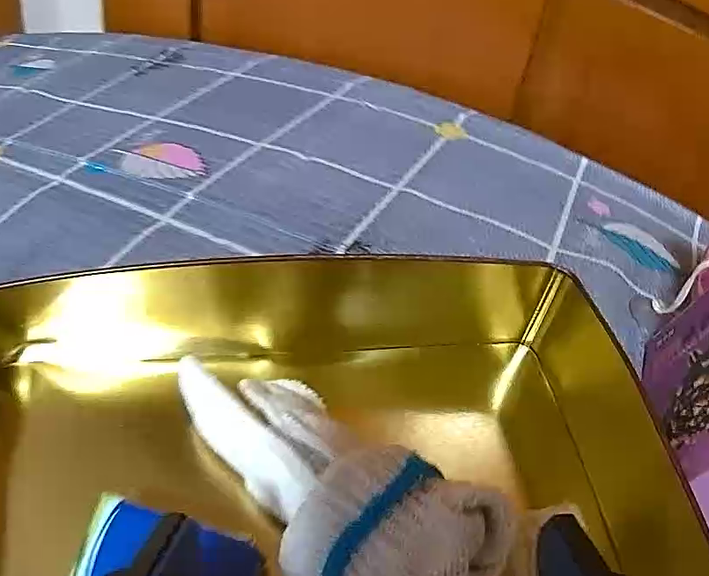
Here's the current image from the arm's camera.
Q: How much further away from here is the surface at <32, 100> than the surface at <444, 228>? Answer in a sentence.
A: How much farther the surface at <32, 100> is than the surface at <444, 228> from the camera: 119 millimetres.
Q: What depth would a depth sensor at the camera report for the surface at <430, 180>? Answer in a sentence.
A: As far as I can tell, the surface at <430, 180> is 372 millimetres from the camera.
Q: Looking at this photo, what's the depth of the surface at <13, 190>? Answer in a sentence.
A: The camera is separated from the surface at <13, 190> by 337 millimetres.
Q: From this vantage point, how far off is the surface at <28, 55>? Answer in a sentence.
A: The distance between the lens and the surface at <28, 55> is 557 millimetres.
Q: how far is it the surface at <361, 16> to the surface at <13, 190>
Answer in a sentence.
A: The vector from the surface at <361, 16> to the surface at <13, 190> has a length of 362 millimetres.
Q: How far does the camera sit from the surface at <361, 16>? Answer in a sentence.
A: The photo places the surface at <361, 16> at a depth of 502 millimetres.
